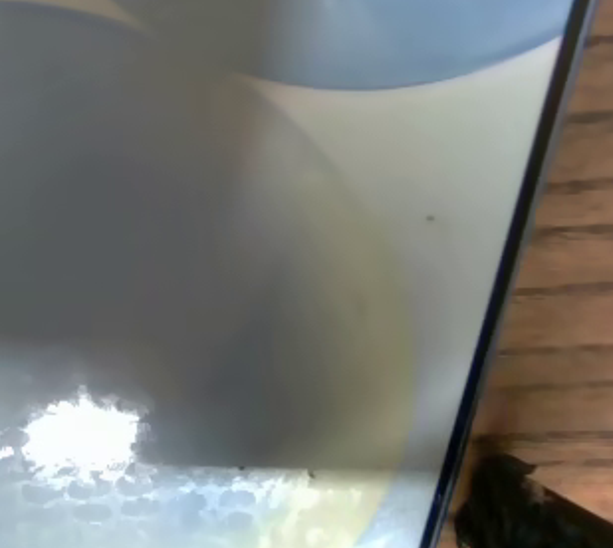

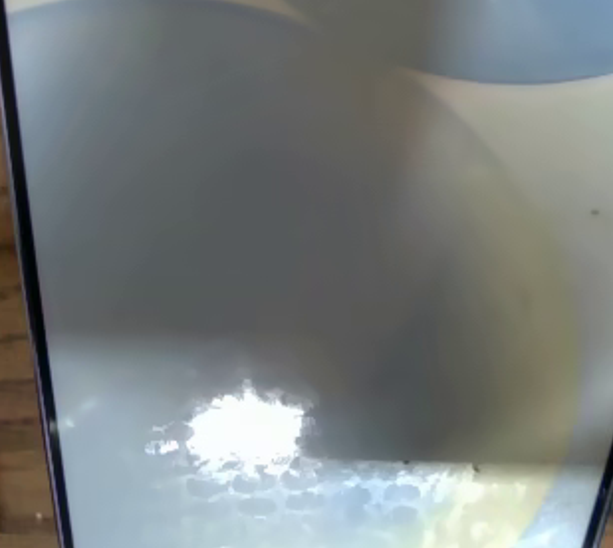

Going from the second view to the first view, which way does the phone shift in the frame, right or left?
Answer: Left.
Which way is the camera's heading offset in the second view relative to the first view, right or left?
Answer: Left.
